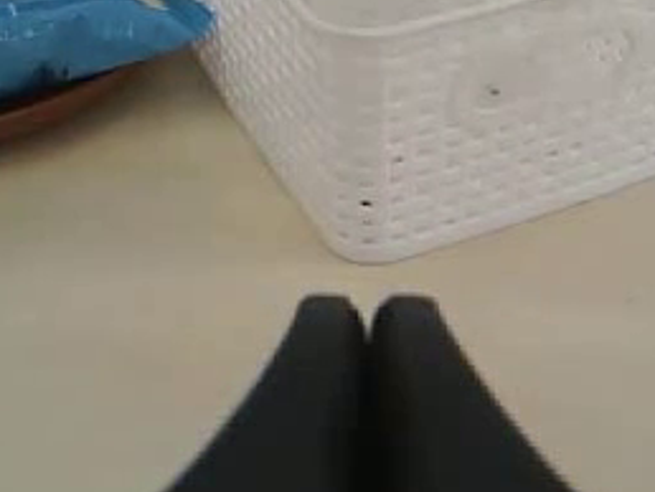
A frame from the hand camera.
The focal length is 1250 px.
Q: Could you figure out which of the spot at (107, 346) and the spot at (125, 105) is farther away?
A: spot at (125, 105)
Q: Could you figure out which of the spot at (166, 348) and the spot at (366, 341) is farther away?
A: spot at (166, 348)
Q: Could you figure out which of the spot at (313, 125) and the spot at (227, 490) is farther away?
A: spot at (313, 125)
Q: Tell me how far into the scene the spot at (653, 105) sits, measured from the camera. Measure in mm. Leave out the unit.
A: 400
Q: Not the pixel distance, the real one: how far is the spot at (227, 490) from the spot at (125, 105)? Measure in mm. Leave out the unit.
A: 390
